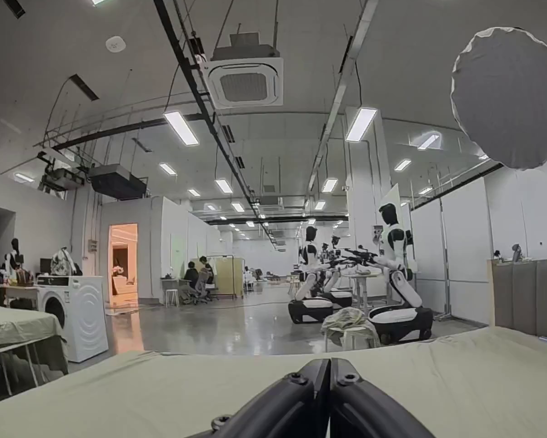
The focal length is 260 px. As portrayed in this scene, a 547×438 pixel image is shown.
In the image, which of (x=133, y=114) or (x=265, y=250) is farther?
(x=265, y=250)

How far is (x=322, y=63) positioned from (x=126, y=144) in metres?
6.387

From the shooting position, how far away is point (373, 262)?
2.440 meters

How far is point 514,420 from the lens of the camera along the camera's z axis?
0.255 metres

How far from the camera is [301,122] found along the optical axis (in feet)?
24.145

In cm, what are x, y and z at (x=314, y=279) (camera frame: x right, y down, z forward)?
(65.0, 96.4, 401.3)

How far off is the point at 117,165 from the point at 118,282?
11.351 ft

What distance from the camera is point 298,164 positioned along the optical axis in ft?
30.943

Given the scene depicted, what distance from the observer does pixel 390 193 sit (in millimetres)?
4009

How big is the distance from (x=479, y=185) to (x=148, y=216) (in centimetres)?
785.1

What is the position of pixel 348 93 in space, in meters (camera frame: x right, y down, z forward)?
(1.776, -3.278, 5.976)

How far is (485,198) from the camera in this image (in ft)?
7.156

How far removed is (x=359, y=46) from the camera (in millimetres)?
3392

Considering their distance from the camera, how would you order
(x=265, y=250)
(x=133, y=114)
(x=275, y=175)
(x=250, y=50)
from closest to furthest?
1. (x=250, y=50)
2. (x=133, y=114)
3. (x=265, y=250)
4. (x=275, y=175)

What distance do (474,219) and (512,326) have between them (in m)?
2.108

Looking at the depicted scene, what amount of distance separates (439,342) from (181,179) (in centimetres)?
937.0

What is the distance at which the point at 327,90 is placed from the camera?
594.1 centimetres

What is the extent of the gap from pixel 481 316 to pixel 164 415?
3223mm

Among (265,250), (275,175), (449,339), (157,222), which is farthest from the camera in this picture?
(275,175)

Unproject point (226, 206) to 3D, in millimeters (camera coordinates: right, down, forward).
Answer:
(-1660, -455, 9114)

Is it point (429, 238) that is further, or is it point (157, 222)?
point (157, 222)

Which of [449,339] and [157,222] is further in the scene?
[157,222]

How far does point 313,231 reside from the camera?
4314 mm
